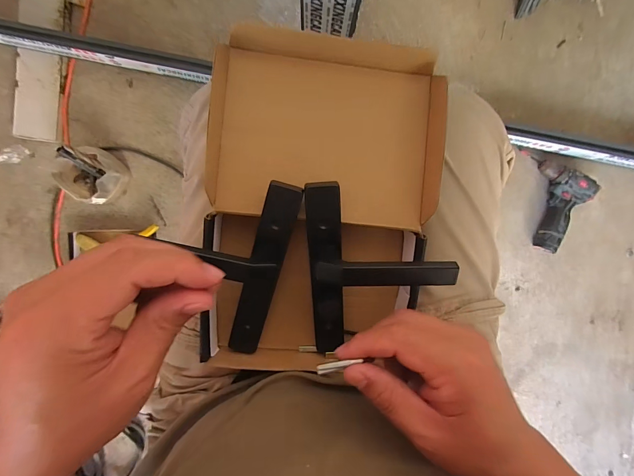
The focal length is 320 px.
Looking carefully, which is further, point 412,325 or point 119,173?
point 119,173

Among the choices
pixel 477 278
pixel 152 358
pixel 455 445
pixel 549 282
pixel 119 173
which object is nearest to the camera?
pixel 152 358

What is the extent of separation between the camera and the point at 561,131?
0.818m

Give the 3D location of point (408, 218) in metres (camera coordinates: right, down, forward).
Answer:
(0.083, -0.018, 0.296)

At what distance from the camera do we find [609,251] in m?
0.865

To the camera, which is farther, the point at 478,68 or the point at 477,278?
the point at 478,68

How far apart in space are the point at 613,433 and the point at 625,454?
0.250ft

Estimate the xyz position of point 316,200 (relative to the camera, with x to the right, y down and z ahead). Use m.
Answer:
(-0.001, -0.031, 0.272)

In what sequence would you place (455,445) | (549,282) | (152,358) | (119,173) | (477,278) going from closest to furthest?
(152,358), (455,445), (477,278), (119,173), (549,282)

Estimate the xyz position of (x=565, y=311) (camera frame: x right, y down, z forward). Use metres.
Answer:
(0.657, 0.195, 0.859)

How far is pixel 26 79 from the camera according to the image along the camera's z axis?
0.773m

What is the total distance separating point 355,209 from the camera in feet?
0.967

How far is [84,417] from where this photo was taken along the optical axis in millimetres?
166

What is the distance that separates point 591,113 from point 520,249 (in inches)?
15.14

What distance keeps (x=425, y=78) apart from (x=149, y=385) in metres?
0.321

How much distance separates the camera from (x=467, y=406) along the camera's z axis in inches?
8.13

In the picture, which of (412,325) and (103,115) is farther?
(103,115)

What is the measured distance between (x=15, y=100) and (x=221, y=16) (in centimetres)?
53.9

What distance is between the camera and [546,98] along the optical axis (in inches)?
32.78

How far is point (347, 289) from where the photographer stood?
1.083 ft

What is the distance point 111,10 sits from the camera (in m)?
0.786

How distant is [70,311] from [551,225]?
3.145ft

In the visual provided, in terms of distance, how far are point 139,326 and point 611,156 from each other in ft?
3.456
